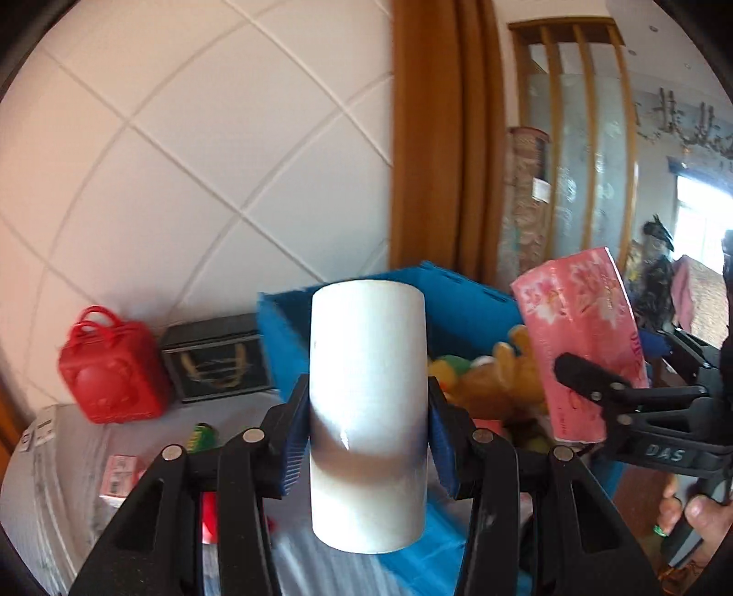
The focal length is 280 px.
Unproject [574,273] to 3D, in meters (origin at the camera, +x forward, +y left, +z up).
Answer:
(0.119, -0.112, 0.020)

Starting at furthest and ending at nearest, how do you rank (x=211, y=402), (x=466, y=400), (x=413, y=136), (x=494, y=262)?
(x=494, y=262) > (x=413, y=136) > (x=211, y=402) > (x=466, y=400)

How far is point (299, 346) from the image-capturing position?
329 mm

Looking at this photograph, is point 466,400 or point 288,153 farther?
point 288,153

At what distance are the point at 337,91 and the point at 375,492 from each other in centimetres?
87.1

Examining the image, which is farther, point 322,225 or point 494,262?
point 494,262

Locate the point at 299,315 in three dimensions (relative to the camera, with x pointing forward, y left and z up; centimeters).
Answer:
(53.6, 12.7, -1.0)

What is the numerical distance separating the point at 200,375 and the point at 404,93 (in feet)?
3.00

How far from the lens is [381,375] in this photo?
89 millimetres

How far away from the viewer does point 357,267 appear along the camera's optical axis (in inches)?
34.52

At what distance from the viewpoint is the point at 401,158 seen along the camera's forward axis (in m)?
0.70

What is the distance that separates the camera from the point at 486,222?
36.78 inches

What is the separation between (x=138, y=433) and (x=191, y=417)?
0.16 metres

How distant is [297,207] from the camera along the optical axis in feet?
2.32

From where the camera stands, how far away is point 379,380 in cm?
8.9

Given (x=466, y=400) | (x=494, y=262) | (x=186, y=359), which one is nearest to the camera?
(x=466, y=400)

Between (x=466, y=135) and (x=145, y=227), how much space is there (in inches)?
37.92

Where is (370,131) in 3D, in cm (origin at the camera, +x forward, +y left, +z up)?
(72.2, -1.6, 53.3)

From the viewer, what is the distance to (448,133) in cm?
69.5

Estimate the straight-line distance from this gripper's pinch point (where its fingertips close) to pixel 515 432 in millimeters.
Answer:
339

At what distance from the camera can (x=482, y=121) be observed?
28.46 inches

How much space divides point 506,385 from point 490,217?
798 millimetres

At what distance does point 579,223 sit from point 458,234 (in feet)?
2.48

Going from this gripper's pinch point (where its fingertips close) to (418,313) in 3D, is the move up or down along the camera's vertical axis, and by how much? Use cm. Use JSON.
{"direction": "up", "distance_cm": 3.4}

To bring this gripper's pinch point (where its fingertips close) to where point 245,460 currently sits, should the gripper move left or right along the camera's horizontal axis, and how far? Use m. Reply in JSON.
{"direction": "left", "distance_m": 0.031}

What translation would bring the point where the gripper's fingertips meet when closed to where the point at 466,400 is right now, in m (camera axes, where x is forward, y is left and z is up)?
(0.209, -0.133, -0.084)

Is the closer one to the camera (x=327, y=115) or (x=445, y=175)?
(x=327, y=115)
